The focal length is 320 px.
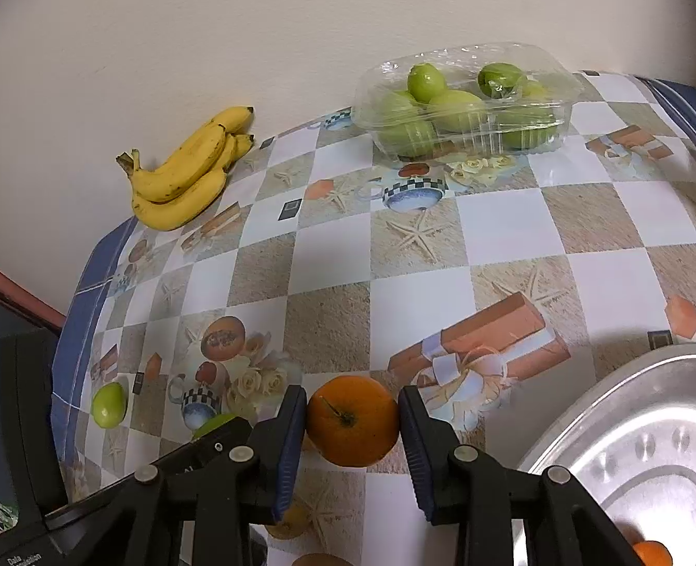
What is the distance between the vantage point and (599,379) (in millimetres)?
126

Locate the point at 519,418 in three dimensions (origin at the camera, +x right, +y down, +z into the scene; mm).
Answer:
(90, 69, 138)

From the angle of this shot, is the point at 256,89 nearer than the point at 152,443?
No

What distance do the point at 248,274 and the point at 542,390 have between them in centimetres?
24.0

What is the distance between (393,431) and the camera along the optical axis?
0.104 metres

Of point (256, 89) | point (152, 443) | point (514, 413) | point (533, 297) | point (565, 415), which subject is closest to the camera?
point (565, 415)

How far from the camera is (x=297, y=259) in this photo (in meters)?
0.254

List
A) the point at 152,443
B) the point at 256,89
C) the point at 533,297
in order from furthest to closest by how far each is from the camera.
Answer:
the point at 256,89
the point at 152,443
the point at 533,297

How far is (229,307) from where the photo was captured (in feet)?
0.865

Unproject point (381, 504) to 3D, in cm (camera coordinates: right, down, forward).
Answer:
(1.9, 12.1, 14.3)

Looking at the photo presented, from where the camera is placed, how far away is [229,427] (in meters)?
0.167

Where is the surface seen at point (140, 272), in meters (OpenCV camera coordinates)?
(-0.293, -0.021, 0.382)

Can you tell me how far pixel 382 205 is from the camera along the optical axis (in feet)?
0.806

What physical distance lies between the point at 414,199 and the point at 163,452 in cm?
30.5

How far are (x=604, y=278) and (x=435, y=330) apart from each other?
116 millimetres

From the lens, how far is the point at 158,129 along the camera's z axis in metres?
0.381

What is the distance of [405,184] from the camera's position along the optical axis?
249 mm

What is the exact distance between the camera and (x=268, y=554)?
0.478 ft

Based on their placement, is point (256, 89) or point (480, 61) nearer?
point (480, 61)

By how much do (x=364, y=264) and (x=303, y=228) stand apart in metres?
0.074

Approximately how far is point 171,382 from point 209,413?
0.066 meters

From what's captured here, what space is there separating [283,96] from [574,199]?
344mm
